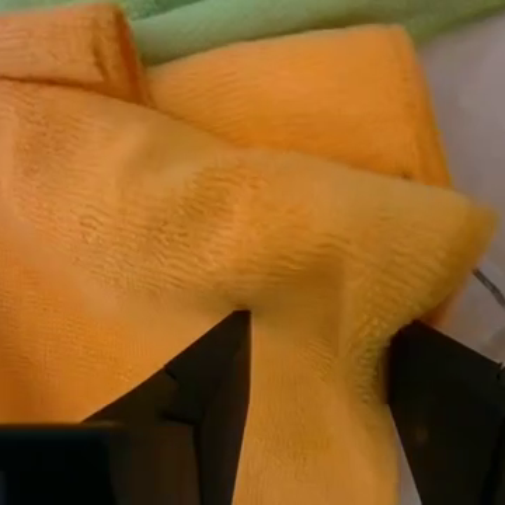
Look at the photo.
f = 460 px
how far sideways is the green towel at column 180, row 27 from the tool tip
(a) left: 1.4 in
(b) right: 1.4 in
(a)

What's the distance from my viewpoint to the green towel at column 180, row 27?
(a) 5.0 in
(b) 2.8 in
(a)

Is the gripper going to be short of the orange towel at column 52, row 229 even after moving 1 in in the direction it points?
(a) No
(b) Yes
(a)

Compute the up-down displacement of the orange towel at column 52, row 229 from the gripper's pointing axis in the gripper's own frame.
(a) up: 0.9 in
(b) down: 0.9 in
(a)

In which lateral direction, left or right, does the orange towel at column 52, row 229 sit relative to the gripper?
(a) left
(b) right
(a)

